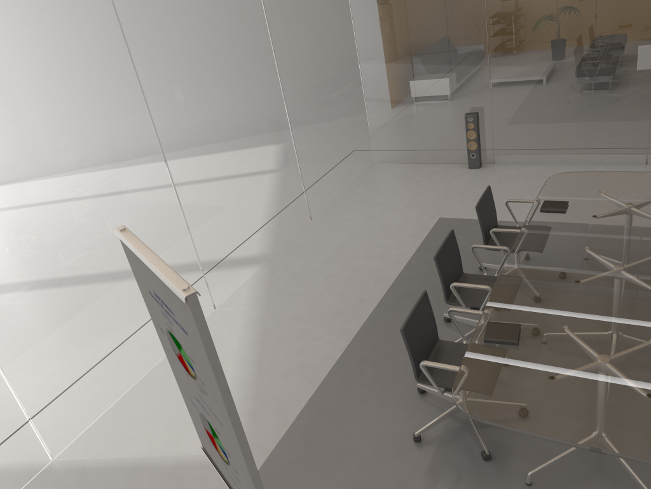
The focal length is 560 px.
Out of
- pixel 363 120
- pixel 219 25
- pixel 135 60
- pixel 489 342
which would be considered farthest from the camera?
pixel 363 120

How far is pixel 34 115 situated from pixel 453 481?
347 centimetres

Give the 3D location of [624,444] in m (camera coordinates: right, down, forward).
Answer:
(1.28, 0.85, 2.40)

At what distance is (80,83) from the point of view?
3973mm

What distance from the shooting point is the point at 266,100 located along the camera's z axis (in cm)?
583

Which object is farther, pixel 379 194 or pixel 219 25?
pixel 379 194

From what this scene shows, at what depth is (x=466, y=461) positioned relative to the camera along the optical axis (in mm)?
3339

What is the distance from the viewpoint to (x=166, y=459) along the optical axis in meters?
3.81

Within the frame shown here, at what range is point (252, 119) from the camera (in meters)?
5.66

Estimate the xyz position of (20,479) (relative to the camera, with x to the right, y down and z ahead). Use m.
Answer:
(-2.06, 1.59, 3.81)

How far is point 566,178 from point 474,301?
1601 millimetres

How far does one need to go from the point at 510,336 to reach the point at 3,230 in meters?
3.16

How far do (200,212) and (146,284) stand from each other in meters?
3.31

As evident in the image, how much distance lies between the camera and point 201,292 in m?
5.20

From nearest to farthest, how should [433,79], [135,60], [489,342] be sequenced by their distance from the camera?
1. [489,342]
2. [135,60]
3. [433,79]

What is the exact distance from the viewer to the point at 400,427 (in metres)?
3.67

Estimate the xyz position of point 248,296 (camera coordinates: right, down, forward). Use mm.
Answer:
(-748, 506, 5504)

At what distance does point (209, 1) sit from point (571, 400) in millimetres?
4325

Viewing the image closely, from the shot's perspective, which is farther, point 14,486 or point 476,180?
point 476,180

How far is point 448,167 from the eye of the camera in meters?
7.48

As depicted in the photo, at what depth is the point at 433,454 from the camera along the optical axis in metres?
3.42

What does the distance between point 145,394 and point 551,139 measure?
5.34 metres

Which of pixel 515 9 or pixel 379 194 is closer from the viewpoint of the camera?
pixel 515 9
